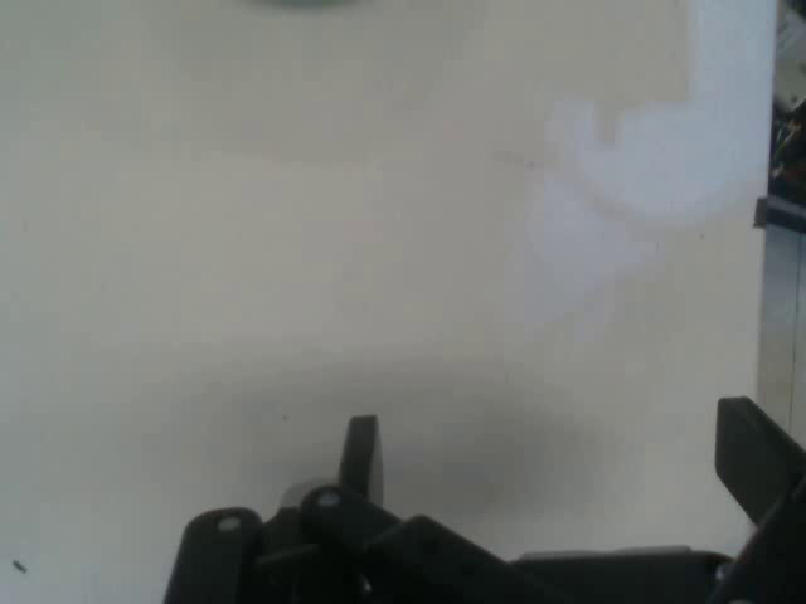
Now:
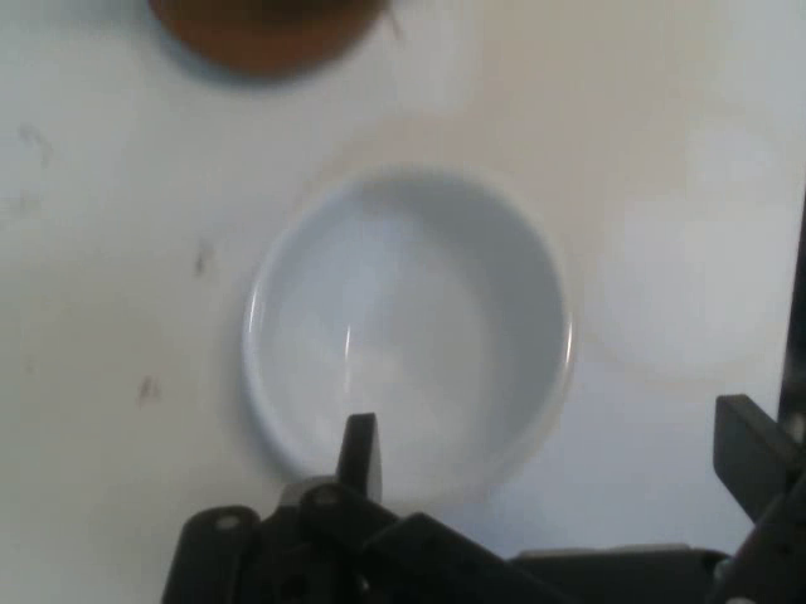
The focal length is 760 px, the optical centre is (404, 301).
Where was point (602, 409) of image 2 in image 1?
out of view
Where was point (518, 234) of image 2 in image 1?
out of view
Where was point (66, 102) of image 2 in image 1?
out of view
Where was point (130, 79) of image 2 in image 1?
out of view
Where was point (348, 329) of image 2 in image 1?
out of view
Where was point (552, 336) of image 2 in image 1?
out of view
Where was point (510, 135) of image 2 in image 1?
out of view
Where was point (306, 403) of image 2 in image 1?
out of view
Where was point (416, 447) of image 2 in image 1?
out of view
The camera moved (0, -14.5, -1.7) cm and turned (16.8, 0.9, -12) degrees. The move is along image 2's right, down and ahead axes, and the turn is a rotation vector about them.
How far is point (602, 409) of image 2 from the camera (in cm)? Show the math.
Match in image 1: out of view, so can't triangulate
Depth ≈ 37.4 cm
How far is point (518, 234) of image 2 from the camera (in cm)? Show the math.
Match in image 1: out of view, so can't triangulate
Depth ≈ 36.9 cm
